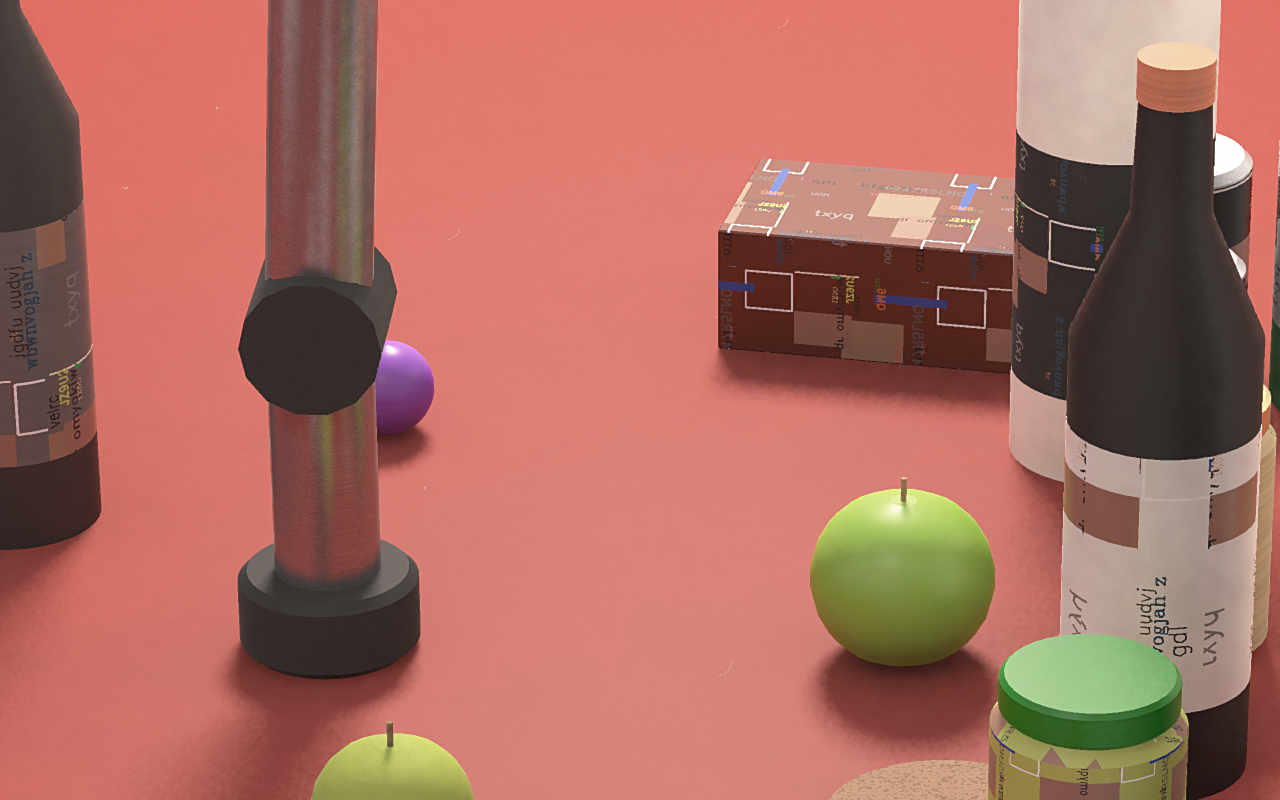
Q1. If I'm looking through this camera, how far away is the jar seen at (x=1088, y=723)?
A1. 1.84 meters.

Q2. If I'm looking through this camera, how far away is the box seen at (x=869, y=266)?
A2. 2.40 meters.

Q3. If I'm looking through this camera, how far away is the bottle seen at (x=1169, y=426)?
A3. 1.96 meters.

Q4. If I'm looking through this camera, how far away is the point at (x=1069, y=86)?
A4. 2.23 meters.

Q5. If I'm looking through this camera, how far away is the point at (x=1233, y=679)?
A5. 2.02 meters.

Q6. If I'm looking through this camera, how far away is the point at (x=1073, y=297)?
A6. 2.26 meters.

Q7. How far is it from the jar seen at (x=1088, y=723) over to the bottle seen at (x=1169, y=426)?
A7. 0.17 meters.

